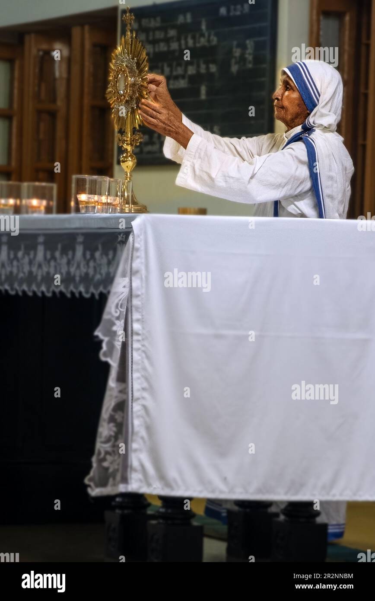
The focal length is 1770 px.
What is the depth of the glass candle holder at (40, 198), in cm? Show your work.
Edges: (20, 198), (56, 198)
Real span ≈ 20.0 cm
Span in pixels = 56 − 20 = 36 px
Distance = focal length × real span / span in pixels = 1770 × 20.0 / 36 = 983.3 cm
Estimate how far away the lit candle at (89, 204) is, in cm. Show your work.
Edges: (76, 198), (98, 198)
Real span ≈ 6.3 cm
Span in pixels = 98 − 76 = 22 px
Distance = focal length × real span / span in pixels = 1770 × 6.3 / 22 = 506.9 cm
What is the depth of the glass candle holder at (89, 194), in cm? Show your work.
Edges: (89, 175), (89, 213)
Real span ≈ 11.0 cm
Span in pixels = 213 − 175 = 38 px
Distance = focal length × real span / span in pixels = 1770 × 11.0 / 38 = 512.4 cm
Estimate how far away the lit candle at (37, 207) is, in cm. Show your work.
Edges: (25, 204), (47, 204)
Real span ≈ 12.1 cm
Span in pixels = 47 − 25 = 22 px
Distance = focal length × real span / span in pixels = 1770 × 12.1 / 22 = 973.5 cm
